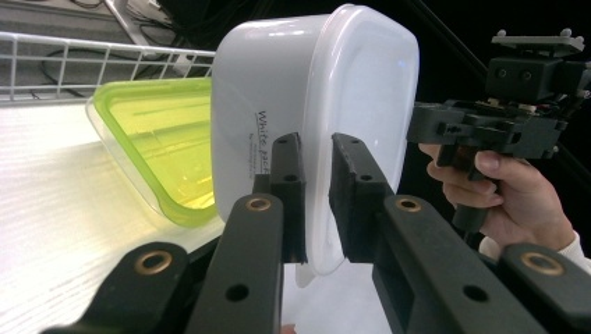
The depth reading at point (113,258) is 18.3 centimetres.
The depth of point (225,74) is 14.8 centimetres.
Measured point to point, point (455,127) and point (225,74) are 15.0 centimetres apart.
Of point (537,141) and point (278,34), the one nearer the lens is point (278,34).
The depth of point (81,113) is 22.8 centimetres.
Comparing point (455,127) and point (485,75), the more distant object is point (485,75).
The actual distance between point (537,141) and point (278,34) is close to 20.0 centimetres.
